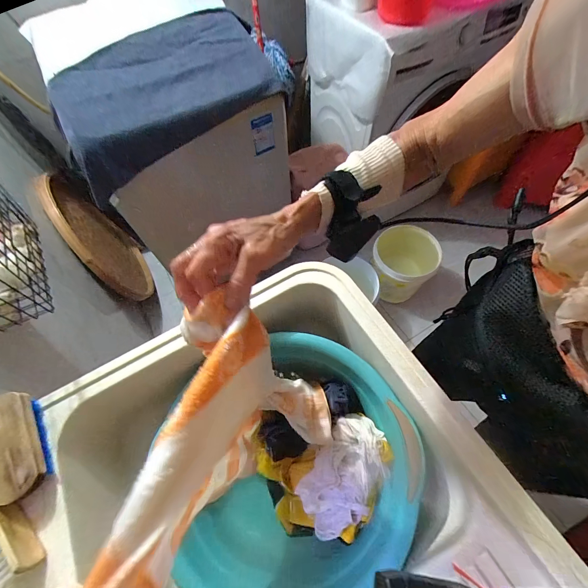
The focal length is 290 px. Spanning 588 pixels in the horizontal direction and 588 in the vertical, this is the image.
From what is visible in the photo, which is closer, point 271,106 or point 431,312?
point 271,106

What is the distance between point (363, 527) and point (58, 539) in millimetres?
410

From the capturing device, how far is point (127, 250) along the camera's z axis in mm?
1369

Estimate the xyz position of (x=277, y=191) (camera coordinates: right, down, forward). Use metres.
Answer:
(-0.068, -0.434, 1.210)

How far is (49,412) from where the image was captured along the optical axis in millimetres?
416

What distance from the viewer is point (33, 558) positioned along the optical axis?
330 mm

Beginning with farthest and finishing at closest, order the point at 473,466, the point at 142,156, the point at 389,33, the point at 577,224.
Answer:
the point at 389,33 → the point at 142,156 → the point at 473,466 → the point at 577,224

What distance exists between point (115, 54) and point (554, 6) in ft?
2.806

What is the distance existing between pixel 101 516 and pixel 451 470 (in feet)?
1.618

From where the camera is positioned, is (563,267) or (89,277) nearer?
(563,267)

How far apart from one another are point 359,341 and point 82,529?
48.1 centimetres

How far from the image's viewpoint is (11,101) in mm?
883

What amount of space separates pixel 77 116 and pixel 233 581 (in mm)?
966

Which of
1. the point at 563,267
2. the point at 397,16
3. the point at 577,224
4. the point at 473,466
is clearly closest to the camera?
the point at 577,224

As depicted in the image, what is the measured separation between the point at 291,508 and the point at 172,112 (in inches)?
34.30

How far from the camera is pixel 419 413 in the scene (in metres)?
0.439

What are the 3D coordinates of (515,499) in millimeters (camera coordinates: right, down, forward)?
(269, 249, 348)

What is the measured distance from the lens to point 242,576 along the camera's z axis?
0.413 m

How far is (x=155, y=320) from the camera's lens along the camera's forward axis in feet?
3.959

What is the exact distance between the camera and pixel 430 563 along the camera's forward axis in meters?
0.364

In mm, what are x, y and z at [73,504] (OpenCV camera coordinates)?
(-291, 278, 379)

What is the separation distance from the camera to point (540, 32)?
19.3cm

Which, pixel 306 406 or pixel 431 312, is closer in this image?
pixel 306 406
